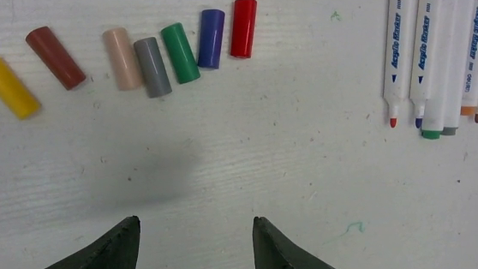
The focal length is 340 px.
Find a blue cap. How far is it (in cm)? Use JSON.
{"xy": [211, 17], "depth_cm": 17.7}
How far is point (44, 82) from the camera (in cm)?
17.0
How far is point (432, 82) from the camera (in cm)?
22.3
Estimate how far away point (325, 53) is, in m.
0.208
